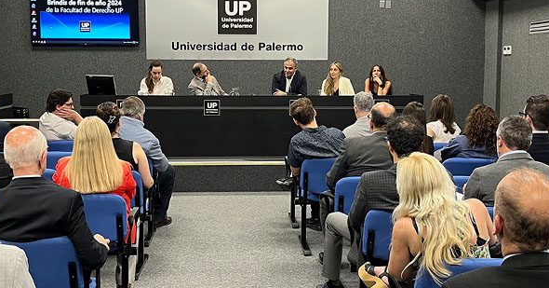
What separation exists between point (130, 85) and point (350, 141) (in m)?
7.06

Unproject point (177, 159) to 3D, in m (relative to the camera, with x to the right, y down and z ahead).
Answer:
(-1.16, 0.19, 8.24)

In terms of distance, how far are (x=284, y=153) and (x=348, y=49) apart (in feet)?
12.2

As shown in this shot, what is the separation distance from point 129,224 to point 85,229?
116 centimetres

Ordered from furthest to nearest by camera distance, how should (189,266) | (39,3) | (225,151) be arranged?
(39,3) → (225,151) → (189,266)

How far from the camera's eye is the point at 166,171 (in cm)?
611

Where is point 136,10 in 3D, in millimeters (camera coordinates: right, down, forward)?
(-2167, -2087, 10790)

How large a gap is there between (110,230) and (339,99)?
486 cm

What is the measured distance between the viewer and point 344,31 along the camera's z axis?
11.3 metres

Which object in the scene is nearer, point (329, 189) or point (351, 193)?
point (351, 193)

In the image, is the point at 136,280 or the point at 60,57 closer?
the point at 136,280

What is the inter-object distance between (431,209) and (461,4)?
9.45 meters

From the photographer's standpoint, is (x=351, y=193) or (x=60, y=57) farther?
(x=60, y=57)

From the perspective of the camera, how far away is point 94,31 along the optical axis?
1076cm

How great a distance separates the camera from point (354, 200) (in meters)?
3.69

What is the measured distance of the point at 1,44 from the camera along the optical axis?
10901 millimetres

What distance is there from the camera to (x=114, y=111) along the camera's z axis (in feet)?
16.4

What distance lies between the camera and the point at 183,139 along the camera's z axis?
820 cm

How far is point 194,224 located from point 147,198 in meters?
1.03

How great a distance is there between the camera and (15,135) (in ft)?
10.1

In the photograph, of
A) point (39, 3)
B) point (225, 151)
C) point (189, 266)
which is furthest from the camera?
point (39, 3)

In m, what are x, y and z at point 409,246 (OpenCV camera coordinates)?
(0.58, 0.44, 2.95)

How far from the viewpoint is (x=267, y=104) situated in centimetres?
821
